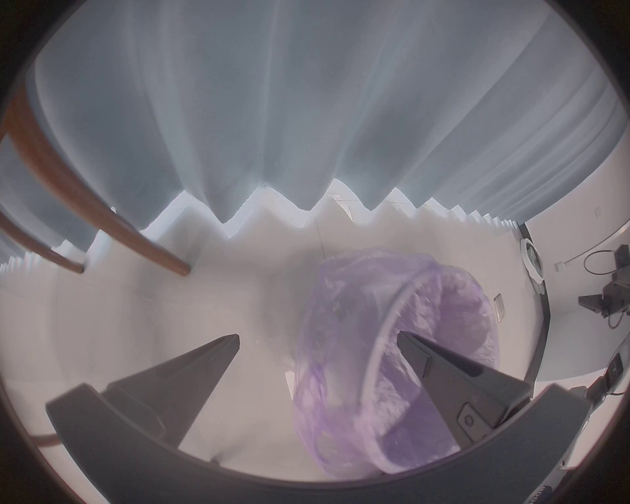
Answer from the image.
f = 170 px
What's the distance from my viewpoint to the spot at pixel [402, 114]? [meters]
Around 0.243m.

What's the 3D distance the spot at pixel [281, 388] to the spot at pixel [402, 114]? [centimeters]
approx 57.5cm

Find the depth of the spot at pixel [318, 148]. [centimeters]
Its depth is about 24.4cm.

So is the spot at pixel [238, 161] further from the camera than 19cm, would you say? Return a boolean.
true

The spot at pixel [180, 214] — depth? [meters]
It's about 0.337m away.

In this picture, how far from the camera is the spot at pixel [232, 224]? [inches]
That's 14.3in.

